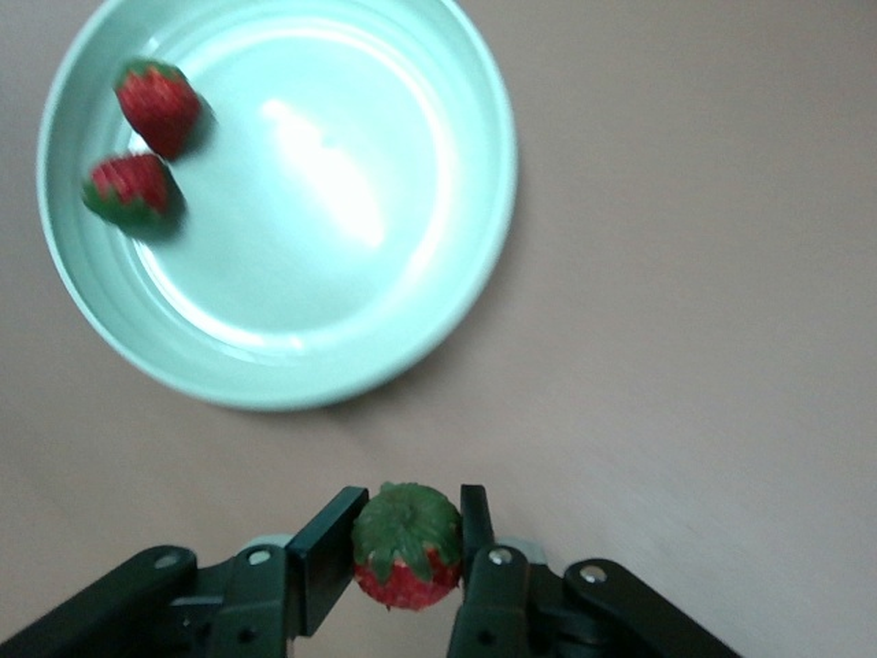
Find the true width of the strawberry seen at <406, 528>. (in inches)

1.1 in

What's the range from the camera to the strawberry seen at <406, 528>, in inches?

5.2 in

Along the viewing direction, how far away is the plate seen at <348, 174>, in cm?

23.7 cm

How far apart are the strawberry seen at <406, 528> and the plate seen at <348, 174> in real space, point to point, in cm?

16.3 cm

